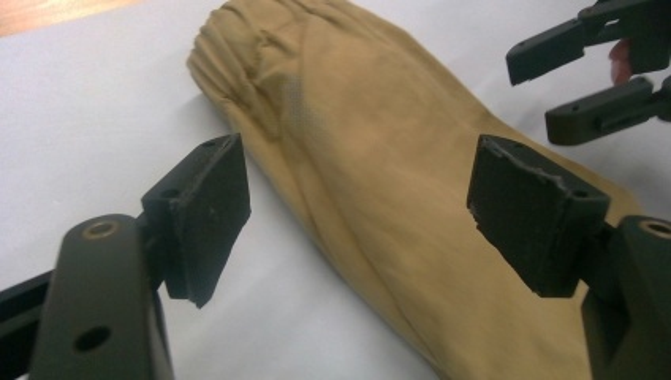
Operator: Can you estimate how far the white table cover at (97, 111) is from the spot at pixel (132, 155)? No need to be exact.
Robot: Approximately 37 millimeters
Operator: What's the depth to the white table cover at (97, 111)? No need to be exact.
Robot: Approximately 188 millimeters
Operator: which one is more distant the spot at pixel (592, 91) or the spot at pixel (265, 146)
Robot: The spot at pixel (592, 91)
